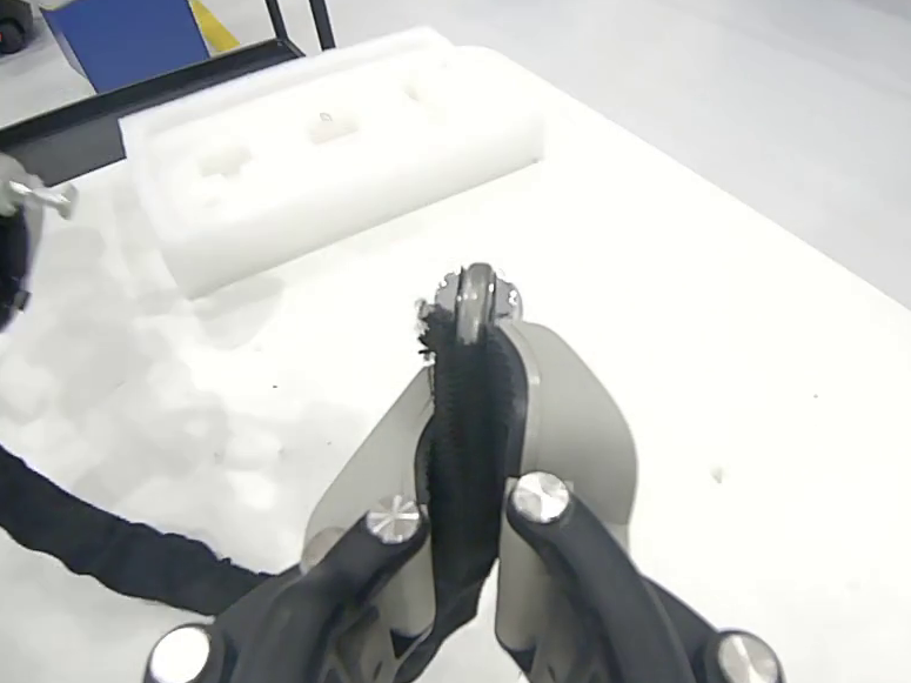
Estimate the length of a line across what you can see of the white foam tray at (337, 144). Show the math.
True size ≈ 30.3 cm
Opposite edges: (150, 223), (512, 78)
Apparent size = √((512 - 150)² + (223 - 78)²) = 390 px
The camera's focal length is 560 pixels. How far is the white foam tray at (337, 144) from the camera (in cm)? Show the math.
Depth = focal length · true size / apparent size = 560 · 30.3 / 390 = 43.5 cm
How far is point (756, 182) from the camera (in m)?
1.376
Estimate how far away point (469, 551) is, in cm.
11.1
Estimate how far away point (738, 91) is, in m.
1.640
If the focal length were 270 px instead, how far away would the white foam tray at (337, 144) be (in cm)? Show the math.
Depth = focal length · true size / apparent size = 270 · 30.3 / 390 = 21.0 cm
